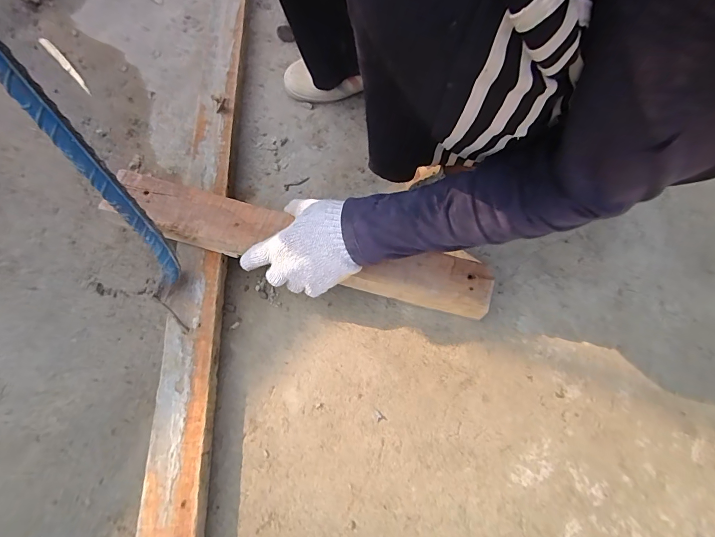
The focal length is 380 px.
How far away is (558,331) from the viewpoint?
0.471m

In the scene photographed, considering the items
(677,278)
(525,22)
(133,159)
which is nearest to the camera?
(525,22)

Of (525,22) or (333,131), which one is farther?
(333,131)

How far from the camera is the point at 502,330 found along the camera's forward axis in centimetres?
47.3

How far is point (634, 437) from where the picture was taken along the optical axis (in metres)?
0.422

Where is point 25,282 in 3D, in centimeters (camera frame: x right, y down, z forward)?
(-44.6, 1.8, 50.7)

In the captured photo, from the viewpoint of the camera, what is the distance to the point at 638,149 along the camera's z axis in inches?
8.87

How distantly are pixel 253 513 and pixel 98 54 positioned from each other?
2.477 ft

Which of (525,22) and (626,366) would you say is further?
(626,366)

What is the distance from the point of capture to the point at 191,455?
0.399 m

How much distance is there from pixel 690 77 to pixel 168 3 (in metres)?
0.828

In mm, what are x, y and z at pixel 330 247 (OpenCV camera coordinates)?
(-28, -21, 392)

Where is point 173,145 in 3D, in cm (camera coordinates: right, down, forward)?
(-28.3, -18.9, 58.2)

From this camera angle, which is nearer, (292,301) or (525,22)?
(525,22)

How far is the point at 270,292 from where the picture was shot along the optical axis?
496 millimetres

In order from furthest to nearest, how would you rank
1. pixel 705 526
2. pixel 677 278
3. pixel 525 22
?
pixel 677 278 > pixel 705 526 > pixel 525 22

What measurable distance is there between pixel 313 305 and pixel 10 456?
1.252ft

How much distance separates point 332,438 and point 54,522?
31.1 centimetres

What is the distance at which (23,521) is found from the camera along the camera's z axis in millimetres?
409

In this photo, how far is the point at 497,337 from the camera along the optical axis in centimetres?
47.1

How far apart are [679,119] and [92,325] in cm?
60.4

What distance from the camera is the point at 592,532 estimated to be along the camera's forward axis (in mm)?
388

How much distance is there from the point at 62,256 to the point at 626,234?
0.780m
